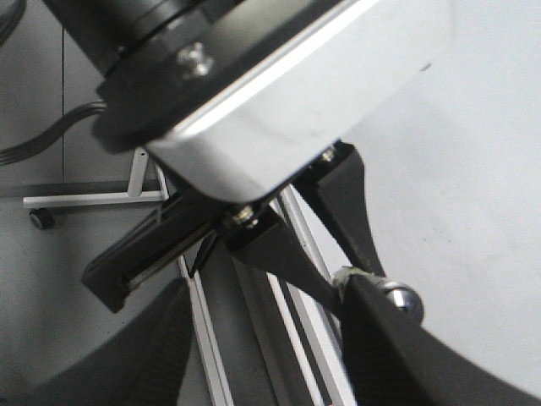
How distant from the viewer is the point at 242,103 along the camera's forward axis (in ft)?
0.24

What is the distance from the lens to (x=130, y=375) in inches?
2.70

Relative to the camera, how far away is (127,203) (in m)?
1.33

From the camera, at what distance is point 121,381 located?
67mm

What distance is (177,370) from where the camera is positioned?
0.307 feet

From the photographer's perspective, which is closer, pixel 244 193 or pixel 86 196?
pixel 244 193

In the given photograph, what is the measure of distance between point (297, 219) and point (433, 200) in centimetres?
17.2

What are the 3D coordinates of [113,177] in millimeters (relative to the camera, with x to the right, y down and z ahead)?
(-464, -49, 1206)

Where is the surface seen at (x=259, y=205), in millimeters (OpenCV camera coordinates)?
(-5, 4, 155)

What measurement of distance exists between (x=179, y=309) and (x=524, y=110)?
21.8 cm

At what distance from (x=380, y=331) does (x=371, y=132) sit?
0.864 ft

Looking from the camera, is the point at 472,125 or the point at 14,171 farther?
the point at 14,171

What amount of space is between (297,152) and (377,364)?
48mm

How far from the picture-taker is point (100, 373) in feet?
0.23

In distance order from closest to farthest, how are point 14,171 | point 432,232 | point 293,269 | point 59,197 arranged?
point 293,269, point 432,232, point 14,171, point 59,197

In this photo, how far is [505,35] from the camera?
0.23m

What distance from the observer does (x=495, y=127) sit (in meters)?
0.24

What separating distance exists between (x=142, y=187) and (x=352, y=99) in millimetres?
1266

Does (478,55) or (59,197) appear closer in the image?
(478,55)

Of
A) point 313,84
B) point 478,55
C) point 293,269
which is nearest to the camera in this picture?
point 313,84

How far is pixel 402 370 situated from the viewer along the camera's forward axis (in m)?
0.07

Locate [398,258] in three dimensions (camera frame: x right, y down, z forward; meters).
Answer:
(0.094, 0.048, 0.313)

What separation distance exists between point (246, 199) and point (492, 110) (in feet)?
0.69
